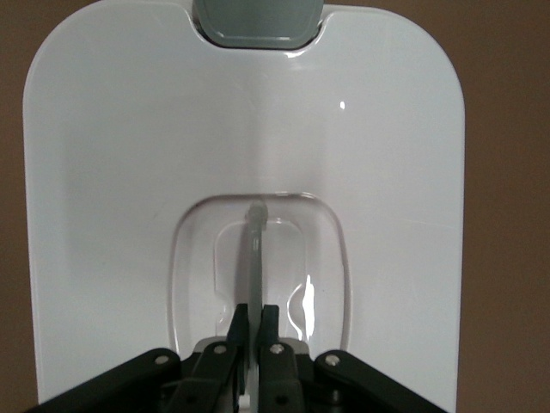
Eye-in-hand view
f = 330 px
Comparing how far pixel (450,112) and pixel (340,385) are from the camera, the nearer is pixel (340,385).
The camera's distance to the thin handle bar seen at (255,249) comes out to 0.171 metres.
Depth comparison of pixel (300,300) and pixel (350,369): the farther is pixel (300,300).
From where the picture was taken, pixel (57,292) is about 0.170 metres away.
